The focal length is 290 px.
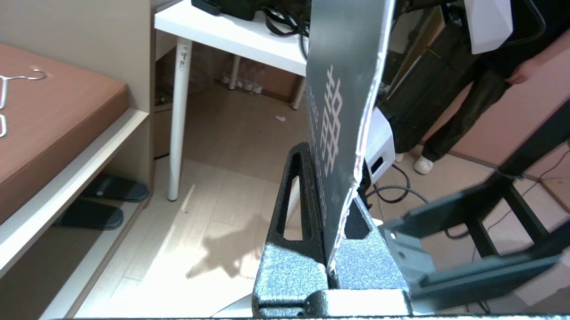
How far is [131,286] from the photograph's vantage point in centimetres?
91.5

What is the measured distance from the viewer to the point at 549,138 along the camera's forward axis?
22.9 cm

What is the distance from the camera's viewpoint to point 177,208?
1.184m

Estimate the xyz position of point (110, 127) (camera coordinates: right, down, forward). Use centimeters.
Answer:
(-48.4, -10.0, 79.9)

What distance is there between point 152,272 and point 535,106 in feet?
8.251

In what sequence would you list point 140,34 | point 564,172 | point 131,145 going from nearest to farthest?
point 140,34 < point 131,145 < point 564,172

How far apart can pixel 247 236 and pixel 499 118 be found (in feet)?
6.566

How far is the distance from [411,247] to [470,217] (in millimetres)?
66

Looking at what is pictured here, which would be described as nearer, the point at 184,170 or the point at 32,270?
the point at 32,270

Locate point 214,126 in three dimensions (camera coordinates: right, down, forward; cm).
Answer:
(-39.9, -20.9, 164.3)

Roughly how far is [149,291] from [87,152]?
1.614 ft

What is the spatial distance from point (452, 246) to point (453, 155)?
3.376 feet

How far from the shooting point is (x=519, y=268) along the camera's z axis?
208 mm

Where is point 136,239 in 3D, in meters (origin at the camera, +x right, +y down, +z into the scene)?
(-0.534, 0.276, 1.037)

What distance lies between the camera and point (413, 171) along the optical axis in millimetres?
1959

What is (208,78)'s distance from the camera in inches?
72.83

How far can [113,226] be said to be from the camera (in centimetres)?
95.5

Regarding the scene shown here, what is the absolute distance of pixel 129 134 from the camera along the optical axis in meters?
0.808

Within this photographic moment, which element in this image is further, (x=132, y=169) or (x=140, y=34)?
(x=132, y=169)

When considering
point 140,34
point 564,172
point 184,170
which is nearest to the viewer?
point 140,34

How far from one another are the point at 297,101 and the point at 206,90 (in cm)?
62.4

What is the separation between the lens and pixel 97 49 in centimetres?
78.2

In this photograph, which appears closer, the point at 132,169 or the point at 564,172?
the point at 132,169
